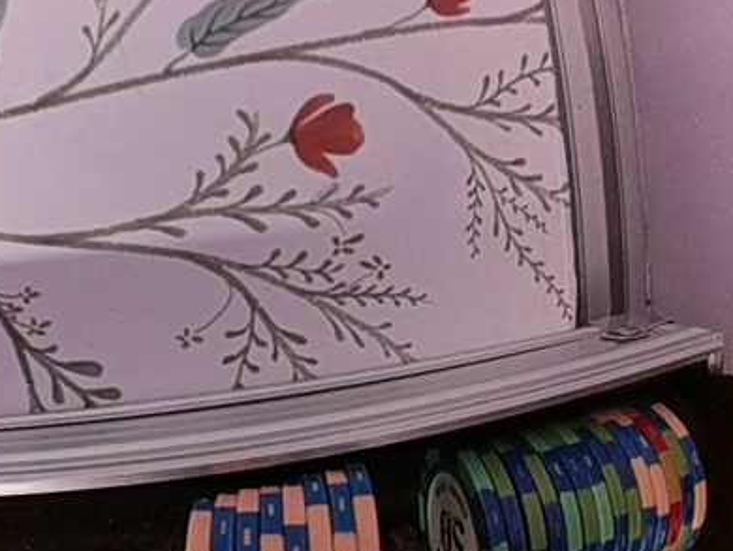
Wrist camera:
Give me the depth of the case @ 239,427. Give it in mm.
109mm.

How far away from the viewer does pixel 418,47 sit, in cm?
13cm.

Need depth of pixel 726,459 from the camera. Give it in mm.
122mm.

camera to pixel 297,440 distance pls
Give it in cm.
10cm.

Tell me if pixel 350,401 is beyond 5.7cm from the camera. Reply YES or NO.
YES.

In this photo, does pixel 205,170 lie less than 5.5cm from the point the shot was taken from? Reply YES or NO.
NO.

